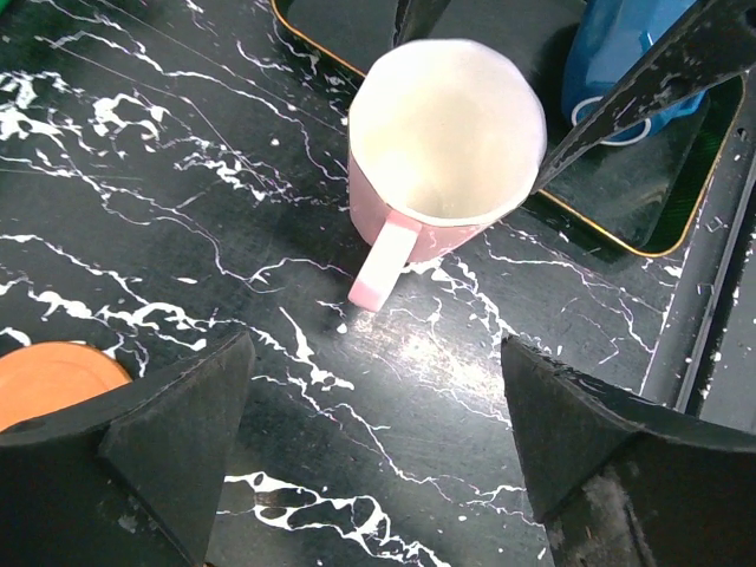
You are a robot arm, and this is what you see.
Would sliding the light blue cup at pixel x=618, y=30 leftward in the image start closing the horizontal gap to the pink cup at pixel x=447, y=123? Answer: yes
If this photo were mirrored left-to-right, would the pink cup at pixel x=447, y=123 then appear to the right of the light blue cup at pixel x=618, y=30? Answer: yes
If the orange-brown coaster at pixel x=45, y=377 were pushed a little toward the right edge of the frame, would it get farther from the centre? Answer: no
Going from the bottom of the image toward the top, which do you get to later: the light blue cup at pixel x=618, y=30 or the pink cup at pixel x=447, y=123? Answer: the light blue cup
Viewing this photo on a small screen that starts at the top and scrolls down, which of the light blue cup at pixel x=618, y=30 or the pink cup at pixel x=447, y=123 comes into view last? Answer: the pink cup
